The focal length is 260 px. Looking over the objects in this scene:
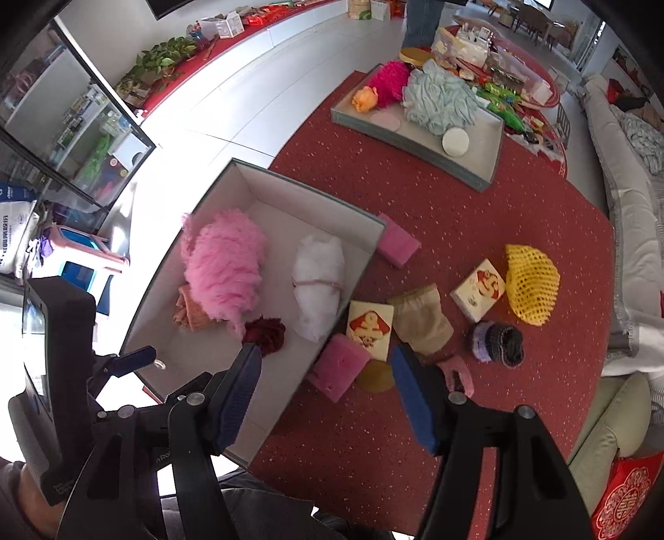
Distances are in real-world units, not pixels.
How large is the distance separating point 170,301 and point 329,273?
21.1cm

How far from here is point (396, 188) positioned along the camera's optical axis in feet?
1.167

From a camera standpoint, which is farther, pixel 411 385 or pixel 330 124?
pixel 330 124

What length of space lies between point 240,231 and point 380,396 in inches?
10.38

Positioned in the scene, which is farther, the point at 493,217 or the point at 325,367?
the point at 493,217

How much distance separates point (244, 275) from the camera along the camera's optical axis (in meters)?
0.274

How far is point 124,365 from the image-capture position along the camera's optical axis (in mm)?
165

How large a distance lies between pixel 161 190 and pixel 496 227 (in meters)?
1.391

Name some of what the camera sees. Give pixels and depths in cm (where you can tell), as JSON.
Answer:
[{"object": "round amber disc", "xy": [375, 375], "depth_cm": 28.5}, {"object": "red speckled table", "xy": [477, 207], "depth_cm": 34.2}, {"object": "small printed carton", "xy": [371, 322], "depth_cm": 29.0}, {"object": "purple-and-black knit roll", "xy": [498, 339], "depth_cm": 23.9}, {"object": "yellow foam net", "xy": [531, 283]}, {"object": "tan pouch", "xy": [421, 317], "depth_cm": 27.6}]

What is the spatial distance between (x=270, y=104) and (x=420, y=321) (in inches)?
55.31

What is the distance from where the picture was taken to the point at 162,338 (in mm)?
304

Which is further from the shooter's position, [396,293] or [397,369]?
[396,293]

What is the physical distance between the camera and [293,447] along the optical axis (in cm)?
28.5

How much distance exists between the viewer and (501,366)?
288 mm

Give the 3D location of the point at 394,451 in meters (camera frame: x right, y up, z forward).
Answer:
(0.091, -0.221, 0.276)

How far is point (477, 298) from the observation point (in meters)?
0.291

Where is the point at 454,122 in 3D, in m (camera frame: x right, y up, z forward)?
(0.204, 0.256, 0.310)

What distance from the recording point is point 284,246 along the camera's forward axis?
34.2 centimetres
